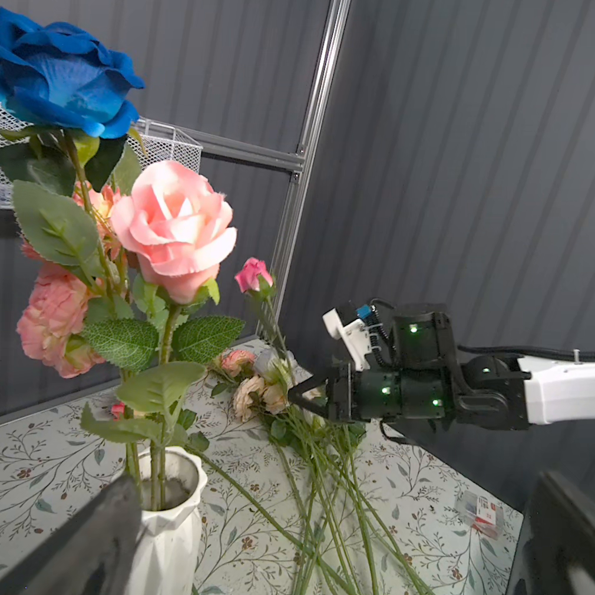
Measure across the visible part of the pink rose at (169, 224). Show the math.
Real span ≈ 5.2 cm
Edge pixels: (132, 192), (219, 267)
Span in pixels = √((219 - 132)² + (267 - 192)²) = 115 px
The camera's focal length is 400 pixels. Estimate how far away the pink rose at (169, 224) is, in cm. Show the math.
Distance = focal length · real span / span in pixels = 400 · 5.2 / 115 = 18.1 cm
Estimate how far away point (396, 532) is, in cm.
62.8
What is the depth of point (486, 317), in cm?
80.6
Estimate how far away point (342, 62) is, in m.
0.935
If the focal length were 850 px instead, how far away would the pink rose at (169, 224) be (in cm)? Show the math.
Distance = focal length · real span / span in pixels = 850 · 5.2 / 115 = 38.4 cm
